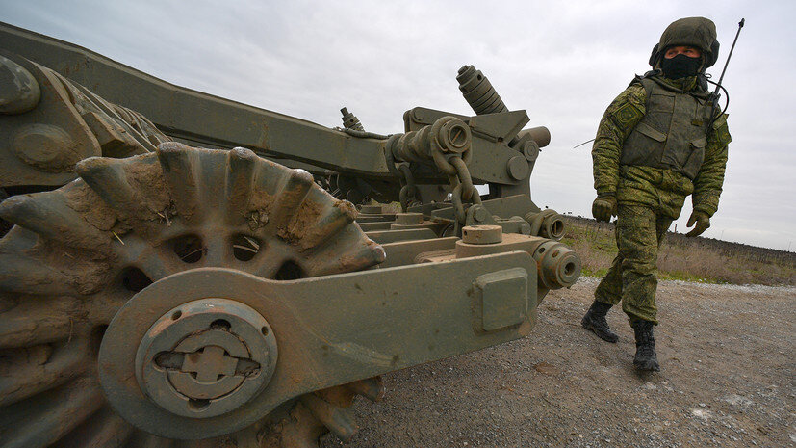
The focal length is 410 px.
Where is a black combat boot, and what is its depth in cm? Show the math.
Position in the image: (645, 347)
Edge pixels: (641, 320), (648, 370)
Size in the image = √((648 - 641)² + (370 - 320)²) = 50 px
Physical size ≈ 25.3 cm
Distance = focal length · physical size / size in the image = 410 · 25.3 / 50 = 207.5 cm
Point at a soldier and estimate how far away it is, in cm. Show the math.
Position in the image: (656, 173)
Edge pixels: (636, 367), (691, 17)
Size in the image = √((691 - 636)² + (367 - 17)²) = 354 px
Physical size ≈ 185.6 cm
Distance = focal length · physical size / size in the image = 410 · 185.6 / 354 = 215.0 cm
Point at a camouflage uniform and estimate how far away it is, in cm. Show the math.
Position in the image: (648, 198)
Edge pixels: (630, 322), (665, 79)
Size in the image = √((665 - 630)² + (322 - 79)²) = 246 px
Physical size ≈ 128.8 cm
Distance = focal length · physical size / size in the image = 410 · 128.8 / 246 = 214.7 cm
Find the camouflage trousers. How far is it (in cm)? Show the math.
Position in the image: (635, 262)
Edge pixels: (630, 323), (643, 205)
Size in the image = √((643 - 630)² + (323 - 205)²) = 119 px
Physical size ≈ 60.7 cm
Distance = focal length · physical size / size in the image = 410 · 60.7 / 119 = 209.1 cm
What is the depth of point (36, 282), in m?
0.972
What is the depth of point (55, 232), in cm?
96.8
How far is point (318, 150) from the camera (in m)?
2.589
